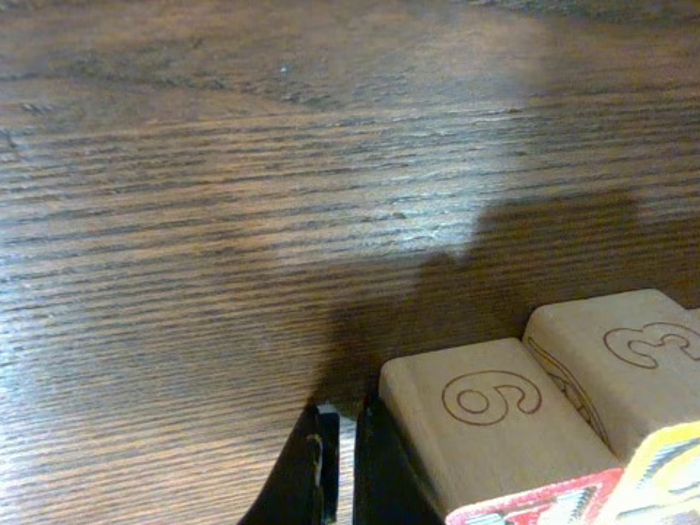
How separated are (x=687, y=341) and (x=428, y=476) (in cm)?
5.2

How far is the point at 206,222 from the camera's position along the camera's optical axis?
0.217 feet

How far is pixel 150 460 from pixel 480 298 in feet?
0.230

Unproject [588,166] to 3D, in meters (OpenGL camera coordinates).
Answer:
(0.039, 0.016, -0.079)

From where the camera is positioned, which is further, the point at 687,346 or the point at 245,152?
the point at 687,346

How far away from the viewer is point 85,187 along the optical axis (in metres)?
0.059

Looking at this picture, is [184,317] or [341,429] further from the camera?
[341,429]

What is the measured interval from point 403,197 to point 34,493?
8.8 centimetres

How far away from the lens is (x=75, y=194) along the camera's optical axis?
5.9 centimetres

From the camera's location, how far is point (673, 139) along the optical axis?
80 millimetres

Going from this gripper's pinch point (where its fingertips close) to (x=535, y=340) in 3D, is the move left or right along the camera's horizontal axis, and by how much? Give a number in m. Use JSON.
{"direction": "right", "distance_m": 0.041}

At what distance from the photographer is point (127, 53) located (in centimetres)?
5.3

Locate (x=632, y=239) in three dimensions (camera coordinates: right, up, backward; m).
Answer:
(0.053, 0.004, -0.091)

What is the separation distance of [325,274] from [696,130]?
6.6 centimetres

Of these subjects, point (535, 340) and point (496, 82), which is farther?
point (535, 340)

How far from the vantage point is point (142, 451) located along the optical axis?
0.087 m

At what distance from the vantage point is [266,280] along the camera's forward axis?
2.92 inches

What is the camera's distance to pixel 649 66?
2.82 inches

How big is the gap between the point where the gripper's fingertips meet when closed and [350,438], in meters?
0.008

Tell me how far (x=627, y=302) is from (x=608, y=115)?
0.039 meters

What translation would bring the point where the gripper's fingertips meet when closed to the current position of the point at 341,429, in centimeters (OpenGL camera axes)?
(0.4, -0.1, -0.4)

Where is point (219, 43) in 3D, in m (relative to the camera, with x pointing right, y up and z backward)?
(-0.015, 0.026, -0.055)

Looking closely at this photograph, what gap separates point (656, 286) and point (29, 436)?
12.3 cm

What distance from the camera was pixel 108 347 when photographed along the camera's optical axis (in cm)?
7.3
